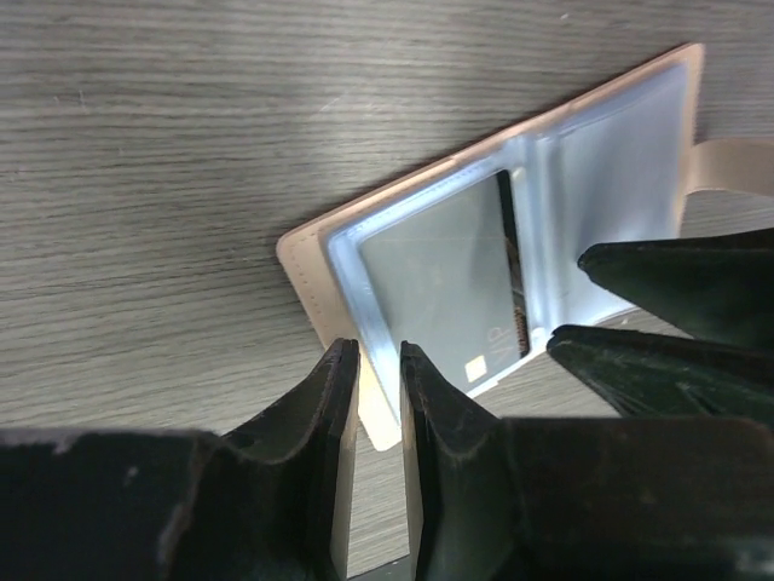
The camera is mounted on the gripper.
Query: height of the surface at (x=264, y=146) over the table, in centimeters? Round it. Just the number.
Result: 0
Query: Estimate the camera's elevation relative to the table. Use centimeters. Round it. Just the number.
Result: 12
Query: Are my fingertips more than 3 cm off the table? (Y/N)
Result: N
